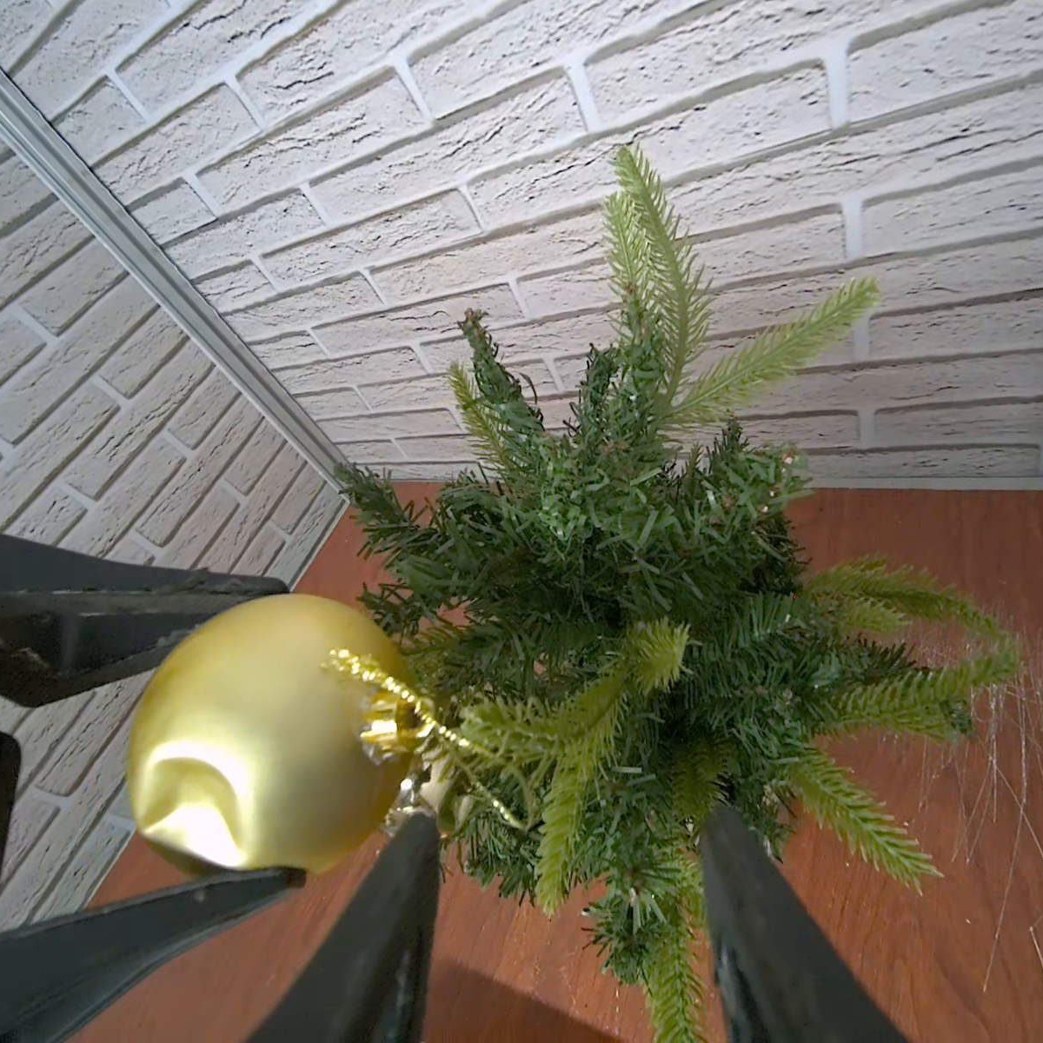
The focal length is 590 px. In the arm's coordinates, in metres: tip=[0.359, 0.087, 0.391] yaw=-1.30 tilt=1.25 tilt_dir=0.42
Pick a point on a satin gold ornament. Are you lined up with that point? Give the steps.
Satin gold ornament: pixel (263, 784)
Spot straight below the gripper: (837, 1036)
Error right in the image ≈ -0.054 m
Error up in the image ≈ 0.011 m
Image right, in the arm's axes = (cos(yaw), sin(yaw)) = (cos(-1.30), sin(-1.30)) = (0.267, -0.964)
Image up, in the arm's axes = (-sin(yaw), cos(yaw)) = (0.964, 0.267)
Move = error right × image right + error up × image up = -0.054 × (0.267, -0.964) + 0.011 × (0.964, 0.267) = (-0.004, 0.055) m
New position = tip + move = (0.359, 0.087) + (-0.004, 0.055) = (0.355, 0.142) m
Length of the move = √((-0.004)² + 0.055²) = 0.055 m
Lined up (within 0.02 m)? 0.055 ≥ 0.02, so no
